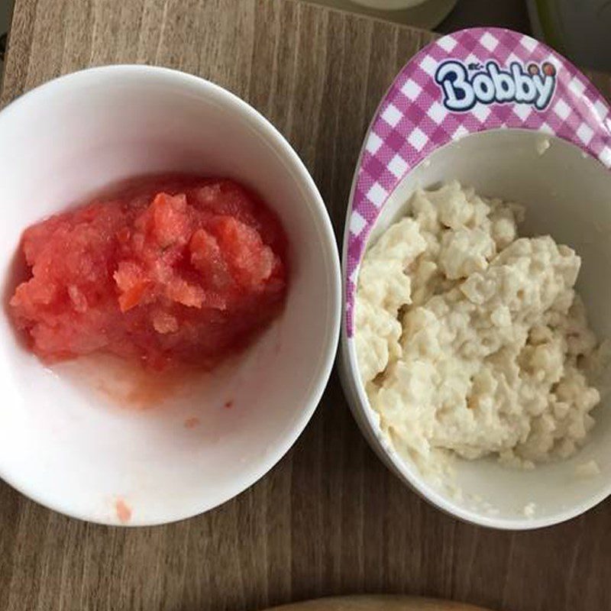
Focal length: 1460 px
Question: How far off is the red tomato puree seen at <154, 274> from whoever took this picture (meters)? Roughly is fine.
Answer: Approximately 0.34 m

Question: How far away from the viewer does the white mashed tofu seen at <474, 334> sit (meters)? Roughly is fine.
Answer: Approximately 0.38 m

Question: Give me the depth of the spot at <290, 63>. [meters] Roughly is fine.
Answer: Approximately 0.39 m

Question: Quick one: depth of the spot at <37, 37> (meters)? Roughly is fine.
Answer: Approximately 0.38 m

